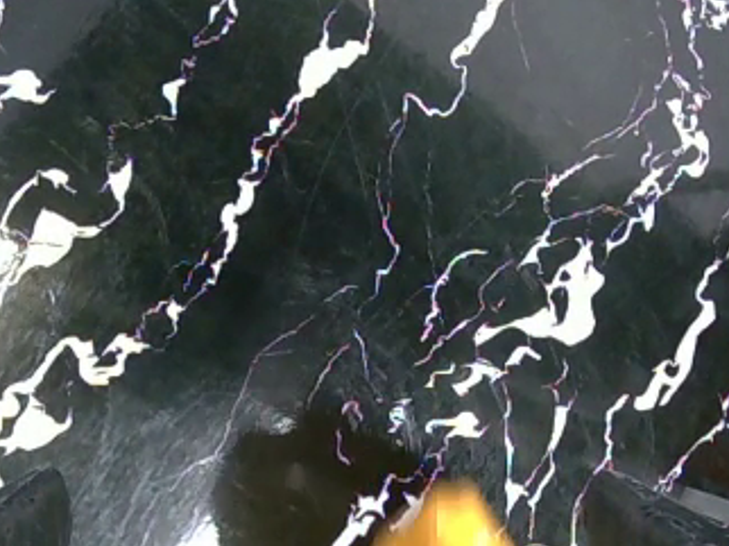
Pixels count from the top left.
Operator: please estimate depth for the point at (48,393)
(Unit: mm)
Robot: Approx. 286 mm.
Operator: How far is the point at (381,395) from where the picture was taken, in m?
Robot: Approx. 0.317 m.
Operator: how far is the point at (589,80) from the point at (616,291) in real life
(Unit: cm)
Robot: Approx. 7.9 cm.
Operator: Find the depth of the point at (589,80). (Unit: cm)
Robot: Approx. 34.0 cm.
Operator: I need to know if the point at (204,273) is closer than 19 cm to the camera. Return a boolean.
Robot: False
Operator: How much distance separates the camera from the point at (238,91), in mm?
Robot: Approx. 304 mm.
